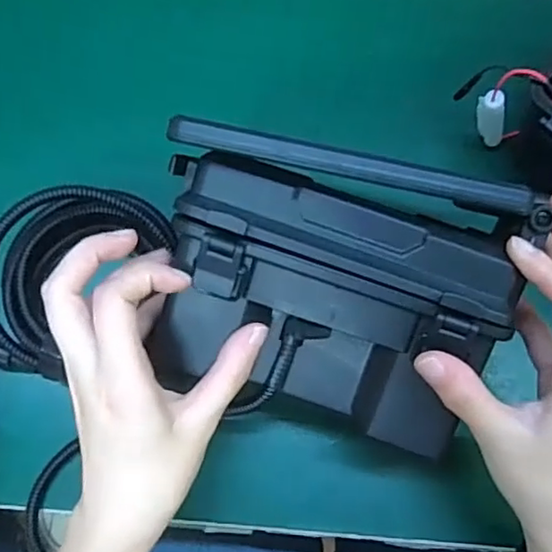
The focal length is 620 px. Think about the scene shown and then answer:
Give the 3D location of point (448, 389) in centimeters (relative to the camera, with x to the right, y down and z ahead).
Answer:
(8.0, 5.5, 28.2)

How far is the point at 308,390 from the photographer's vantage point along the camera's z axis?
323 mm

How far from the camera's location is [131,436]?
27.6 centimetres

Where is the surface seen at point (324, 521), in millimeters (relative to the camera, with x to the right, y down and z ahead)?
(30, 152, 364)

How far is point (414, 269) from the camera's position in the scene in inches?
11.54

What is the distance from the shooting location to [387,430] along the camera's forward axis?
0.311 meters

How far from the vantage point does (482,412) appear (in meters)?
0.287

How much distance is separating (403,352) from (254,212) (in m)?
0.100

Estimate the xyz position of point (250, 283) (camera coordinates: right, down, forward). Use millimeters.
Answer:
(-12, 6, 306)

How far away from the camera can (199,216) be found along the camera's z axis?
294mm

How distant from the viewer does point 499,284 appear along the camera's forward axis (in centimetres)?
29.1

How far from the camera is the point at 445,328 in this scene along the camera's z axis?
11.18 inches

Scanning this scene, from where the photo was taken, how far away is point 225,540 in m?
0.521
